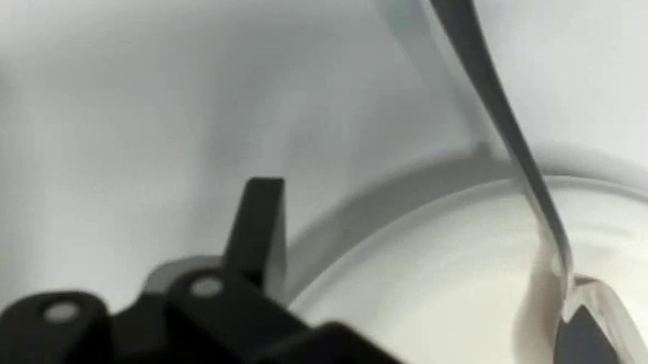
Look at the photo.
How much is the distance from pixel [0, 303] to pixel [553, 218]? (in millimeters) 145 mm
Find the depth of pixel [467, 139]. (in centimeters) 23.3 cm
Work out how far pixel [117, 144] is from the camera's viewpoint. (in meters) 0.201 m
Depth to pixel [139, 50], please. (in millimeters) 201 mm
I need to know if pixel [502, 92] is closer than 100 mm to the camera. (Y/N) N
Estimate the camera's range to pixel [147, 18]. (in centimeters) 20.1 cm
